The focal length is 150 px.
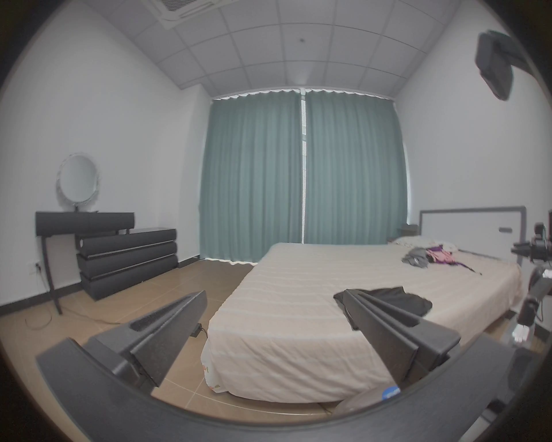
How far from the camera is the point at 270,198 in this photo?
2.12 meters

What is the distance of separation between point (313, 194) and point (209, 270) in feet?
5.81

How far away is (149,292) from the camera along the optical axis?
1071 mm

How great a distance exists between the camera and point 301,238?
6.775 feet

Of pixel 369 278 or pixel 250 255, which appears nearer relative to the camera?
pixel 369 278

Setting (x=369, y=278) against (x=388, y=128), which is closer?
(x=369, y=278)

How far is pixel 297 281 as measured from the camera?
2.257 ft

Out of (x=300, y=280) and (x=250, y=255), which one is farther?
(x=250, y=255)

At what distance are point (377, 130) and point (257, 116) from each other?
193.7 centimetres

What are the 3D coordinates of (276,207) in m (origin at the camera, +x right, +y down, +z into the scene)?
(0.018, -0.189, 2.107)

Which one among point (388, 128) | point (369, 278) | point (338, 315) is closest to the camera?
point (338, 315)

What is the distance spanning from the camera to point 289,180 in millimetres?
2063

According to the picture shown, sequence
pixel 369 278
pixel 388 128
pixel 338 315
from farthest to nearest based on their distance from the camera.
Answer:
1. pixel 388 128
2. pixel 369 278
3. pixel 338 315

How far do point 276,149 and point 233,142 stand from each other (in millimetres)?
718

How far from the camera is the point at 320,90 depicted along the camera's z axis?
193.1cm

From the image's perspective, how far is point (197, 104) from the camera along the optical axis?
6.012 ft

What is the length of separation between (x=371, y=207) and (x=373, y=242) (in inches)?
20.27

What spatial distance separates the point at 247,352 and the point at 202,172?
249.9 centimetres

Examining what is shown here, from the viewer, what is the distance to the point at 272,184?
6.889 feet

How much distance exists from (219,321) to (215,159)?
2369mm

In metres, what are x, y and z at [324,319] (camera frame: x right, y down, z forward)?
(0.151, 0.301, 0.391)

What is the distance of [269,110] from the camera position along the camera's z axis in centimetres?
206.3

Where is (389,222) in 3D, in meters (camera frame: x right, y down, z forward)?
(1.719, 0.025, 1.891)
